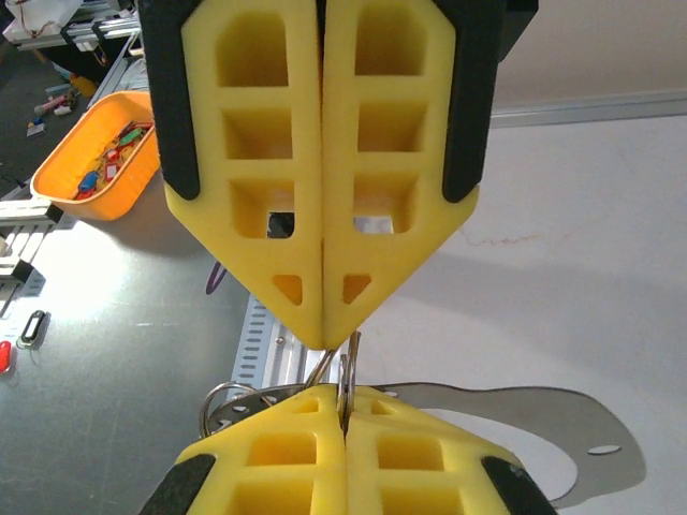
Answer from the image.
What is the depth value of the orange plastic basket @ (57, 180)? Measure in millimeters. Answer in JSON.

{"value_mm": 697}

